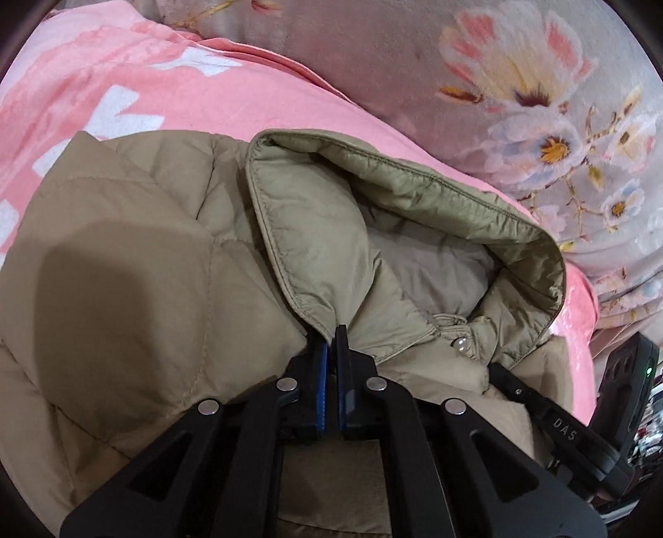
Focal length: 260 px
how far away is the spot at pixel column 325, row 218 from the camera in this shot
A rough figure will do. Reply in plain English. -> The spot at pixel column 325, row 218 appears at a camera distance of 0.12 m.
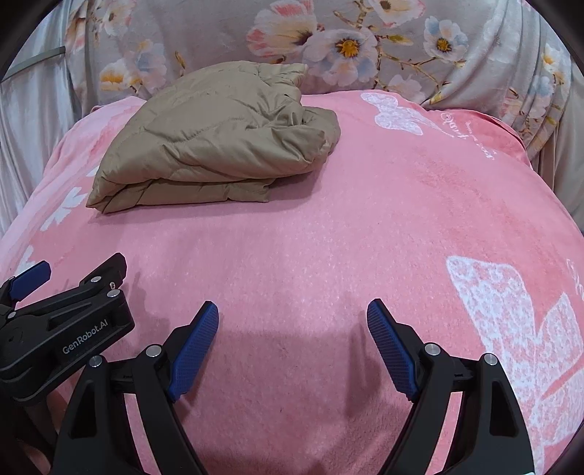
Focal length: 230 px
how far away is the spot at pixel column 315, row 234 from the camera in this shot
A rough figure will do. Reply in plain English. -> The spot at pixel column 315, row 234 appears at a camera distance of 0.18 m.
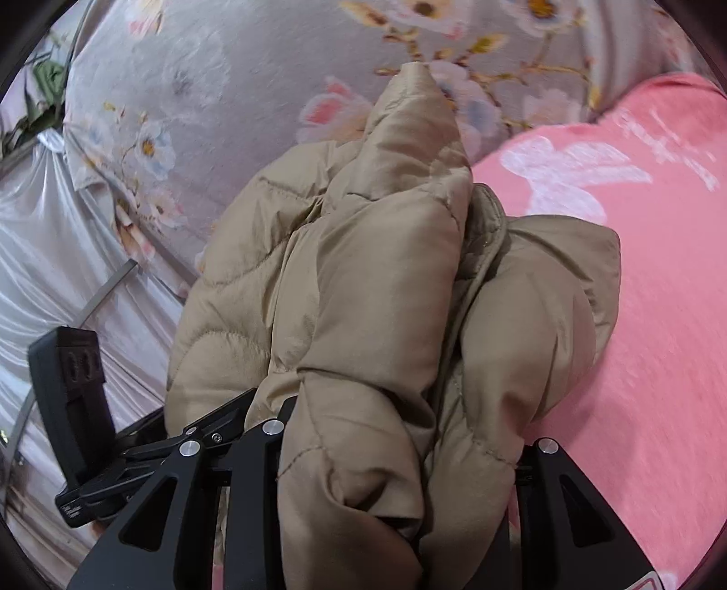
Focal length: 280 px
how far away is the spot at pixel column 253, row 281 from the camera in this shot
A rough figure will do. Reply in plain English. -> The spot at pixel column 253, row 281 appears at a camera distance of 0.15 m.
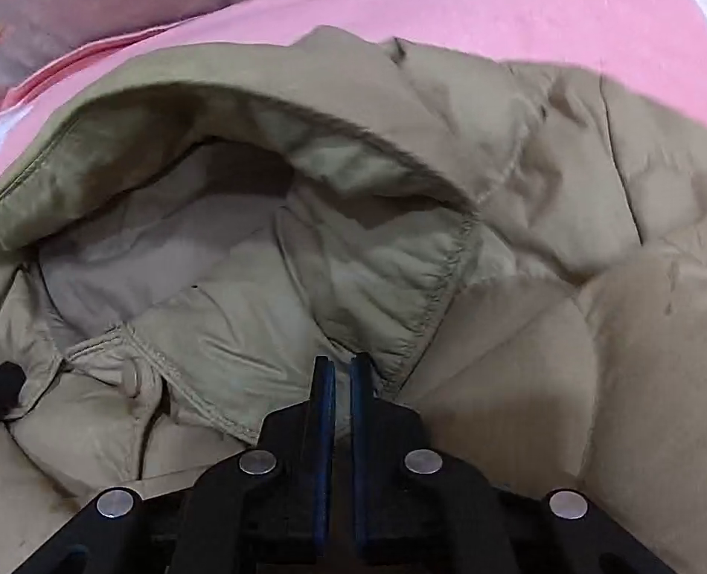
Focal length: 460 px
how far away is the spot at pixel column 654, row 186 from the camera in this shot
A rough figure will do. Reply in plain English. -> The spot at pixel column 654, row 186 appears at a camera distance of 0.09 m.
